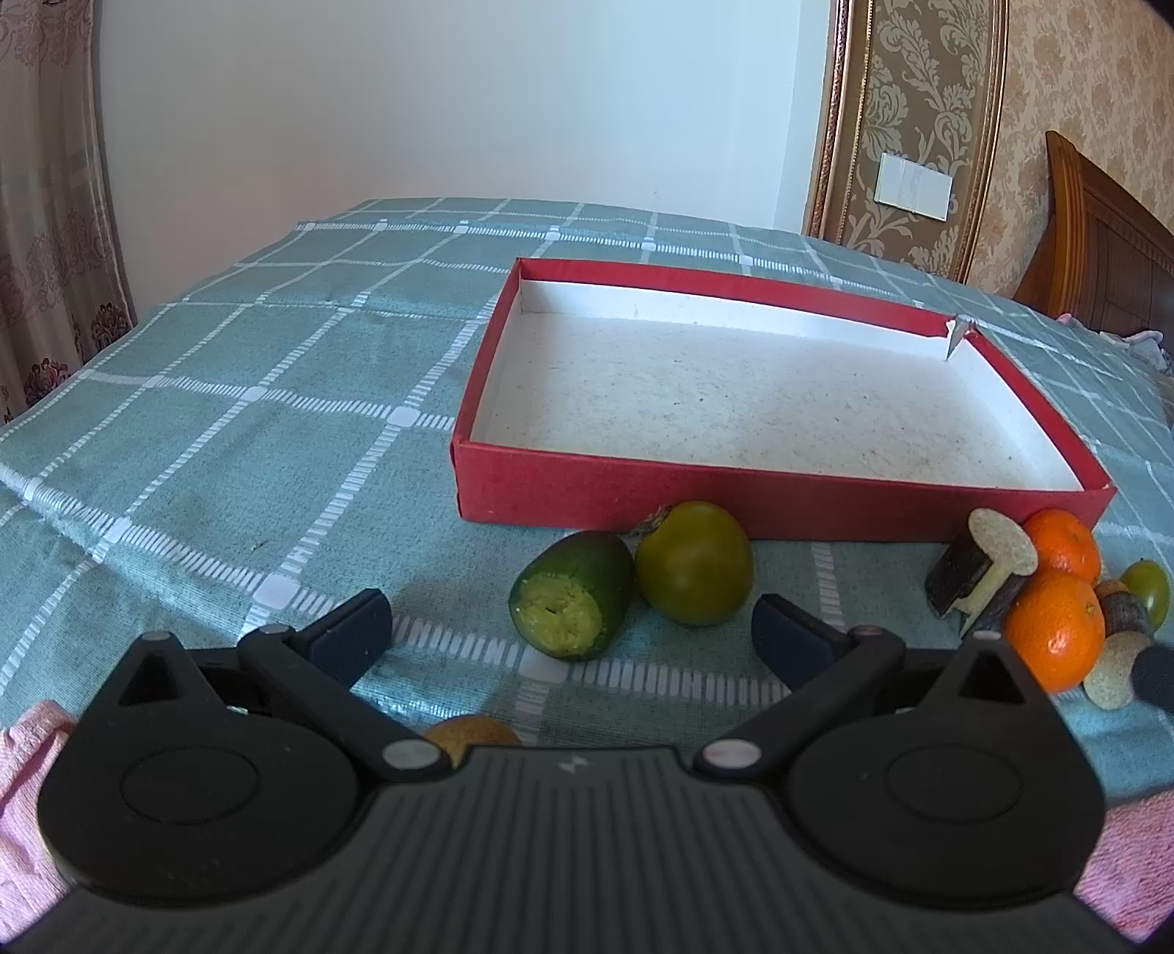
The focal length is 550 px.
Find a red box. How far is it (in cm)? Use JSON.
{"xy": [825, 432], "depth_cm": 24.1}
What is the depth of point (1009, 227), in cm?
80.1
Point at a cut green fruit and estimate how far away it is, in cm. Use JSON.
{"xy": [569, 601], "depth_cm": 13.6}
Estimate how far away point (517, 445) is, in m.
0.217
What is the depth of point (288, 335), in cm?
29.5
